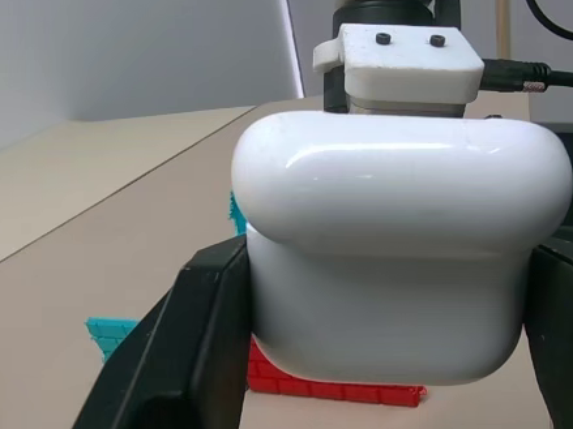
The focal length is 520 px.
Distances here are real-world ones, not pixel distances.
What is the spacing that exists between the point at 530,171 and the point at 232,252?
4.7 centimetres

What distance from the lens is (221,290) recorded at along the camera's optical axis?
76 millimetres

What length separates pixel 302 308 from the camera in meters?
0.09

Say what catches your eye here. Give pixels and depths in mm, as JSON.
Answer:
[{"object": "white case", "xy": [401, 262], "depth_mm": 80}]

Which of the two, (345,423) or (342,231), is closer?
(342,231)

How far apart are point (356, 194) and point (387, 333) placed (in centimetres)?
2.7

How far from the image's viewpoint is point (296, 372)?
90 mm

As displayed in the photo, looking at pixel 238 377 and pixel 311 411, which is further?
pixel 311 411

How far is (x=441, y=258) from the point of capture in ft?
0.26

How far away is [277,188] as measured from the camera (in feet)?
0.24

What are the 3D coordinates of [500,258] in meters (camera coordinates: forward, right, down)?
(0.077, 0.033, 0.007)

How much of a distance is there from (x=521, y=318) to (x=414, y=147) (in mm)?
38

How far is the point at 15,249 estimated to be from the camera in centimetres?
40.9

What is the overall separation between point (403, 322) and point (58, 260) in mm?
346

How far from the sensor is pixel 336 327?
0.09 metres

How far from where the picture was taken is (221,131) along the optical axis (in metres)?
0.65

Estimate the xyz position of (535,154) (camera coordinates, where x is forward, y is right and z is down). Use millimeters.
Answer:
(69, 35, -8)
